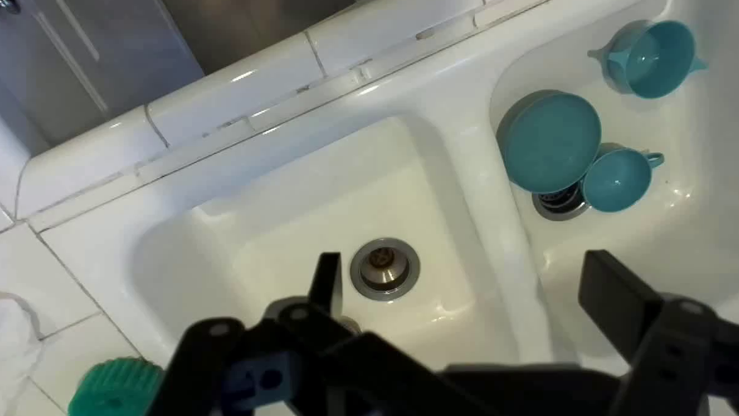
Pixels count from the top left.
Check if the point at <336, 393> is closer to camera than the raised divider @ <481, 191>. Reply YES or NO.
YES.
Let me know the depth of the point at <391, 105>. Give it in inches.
That's 17.2 inches.
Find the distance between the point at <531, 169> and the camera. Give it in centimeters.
Somewhere near 65.4 centimeters.
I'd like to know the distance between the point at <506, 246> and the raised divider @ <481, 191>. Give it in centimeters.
roughly 8.4 centimeters
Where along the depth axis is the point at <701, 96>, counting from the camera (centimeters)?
Roughly 64.4 centimeters.
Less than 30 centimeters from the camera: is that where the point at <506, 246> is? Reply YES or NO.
NO.
